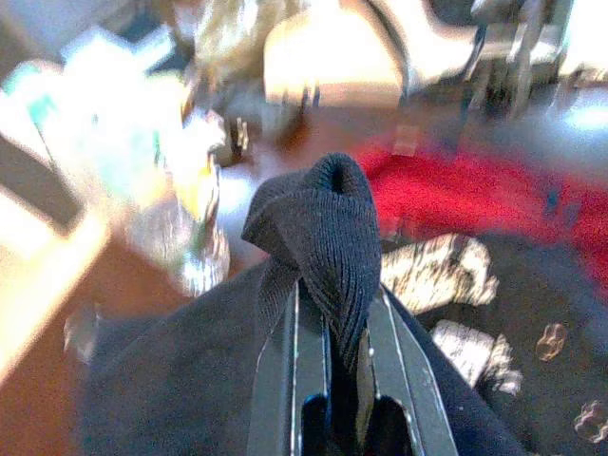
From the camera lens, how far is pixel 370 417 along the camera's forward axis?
0.067 meters

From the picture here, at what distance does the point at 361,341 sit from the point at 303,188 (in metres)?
0.043

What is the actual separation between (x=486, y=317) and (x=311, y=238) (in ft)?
0.623

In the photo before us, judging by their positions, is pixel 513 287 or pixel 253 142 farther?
pixel 253 142

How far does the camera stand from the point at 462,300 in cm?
24.4

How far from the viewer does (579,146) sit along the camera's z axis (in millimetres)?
398

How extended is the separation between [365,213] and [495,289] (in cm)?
18.4

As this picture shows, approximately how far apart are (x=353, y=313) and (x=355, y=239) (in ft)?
0.054

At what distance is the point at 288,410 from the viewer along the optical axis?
6.4 cm

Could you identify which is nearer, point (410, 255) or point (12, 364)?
point (410, 255)

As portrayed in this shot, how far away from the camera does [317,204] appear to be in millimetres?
90

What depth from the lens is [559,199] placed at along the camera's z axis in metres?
0.355

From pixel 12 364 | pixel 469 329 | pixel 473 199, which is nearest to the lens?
pixel 469 329

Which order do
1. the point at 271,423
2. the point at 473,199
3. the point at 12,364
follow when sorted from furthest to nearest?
the point at 12,364, the point at 473,199, the point at 271,423

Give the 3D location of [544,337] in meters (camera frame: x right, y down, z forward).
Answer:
(0.131, 0.062, 0.209)

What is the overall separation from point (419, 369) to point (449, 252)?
214 millimetres

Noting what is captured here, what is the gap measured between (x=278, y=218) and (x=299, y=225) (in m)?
0.011

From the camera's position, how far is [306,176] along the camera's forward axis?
0.343ft

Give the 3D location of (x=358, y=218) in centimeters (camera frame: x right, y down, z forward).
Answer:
(1.2, -0.1, 8.9)

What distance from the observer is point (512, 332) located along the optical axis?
220 mm

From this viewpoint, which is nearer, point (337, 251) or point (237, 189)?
point (337, 251)

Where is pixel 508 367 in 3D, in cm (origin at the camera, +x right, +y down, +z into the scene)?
(11.1, 7.8, 21.0)

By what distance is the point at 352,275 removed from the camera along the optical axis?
3.13 inches
